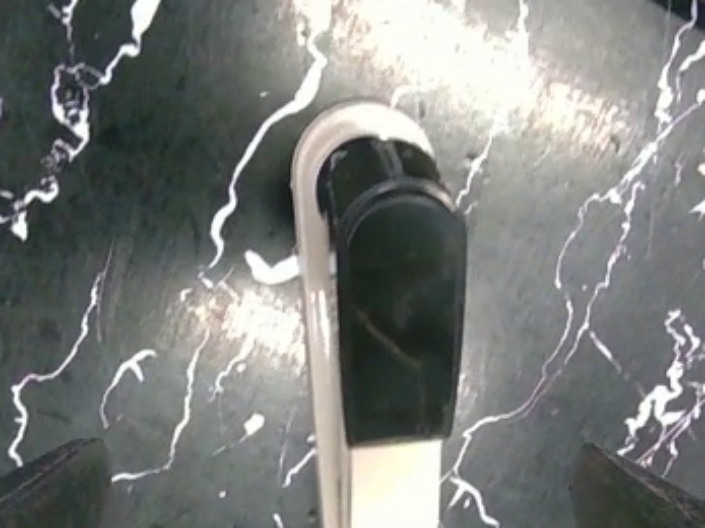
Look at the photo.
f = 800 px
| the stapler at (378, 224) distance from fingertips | 4.7 cm. |
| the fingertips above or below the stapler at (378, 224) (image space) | Below. |
